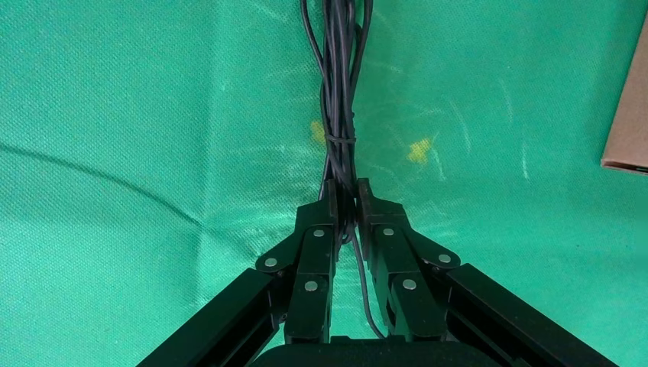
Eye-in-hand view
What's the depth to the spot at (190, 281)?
Its depth is about 0.185 m.
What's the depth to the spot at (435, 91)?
Its depth is about 0.184 m.
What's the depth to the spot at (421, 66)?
Its depth is about 0.179 m.
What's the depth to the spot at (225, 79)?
Its depth is about 0.162 m.
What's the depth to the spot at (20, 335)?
Its depth is about 0.175 m.
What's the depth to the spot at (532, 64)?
Its depth is about 0.190 m.
